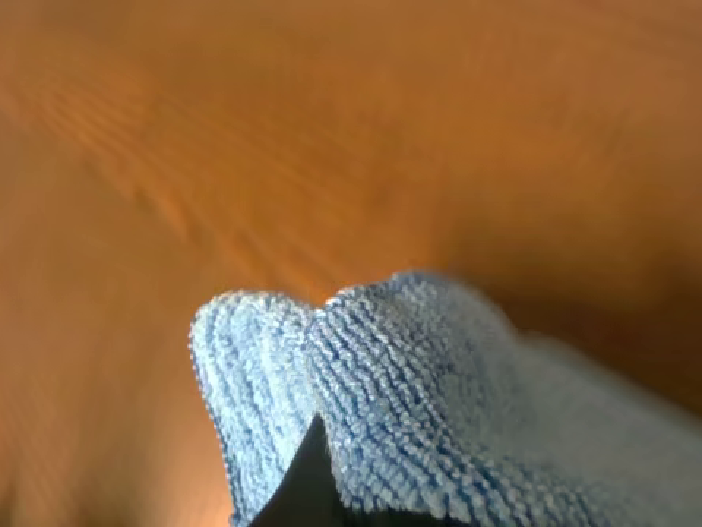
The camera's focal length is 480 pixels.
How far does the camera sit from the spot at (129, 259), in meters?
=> Roughly 0.300 m from the viewpoint.
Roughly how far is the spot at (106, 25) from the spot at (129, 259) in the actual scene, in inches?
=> roughly 9.3 in
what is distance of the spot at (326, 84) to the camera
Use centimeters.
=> I'd say 28.7 cm.
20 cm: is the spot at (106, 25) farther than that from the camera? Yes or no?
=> Yes.
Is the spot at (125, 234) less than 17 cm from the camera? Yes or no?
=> No.
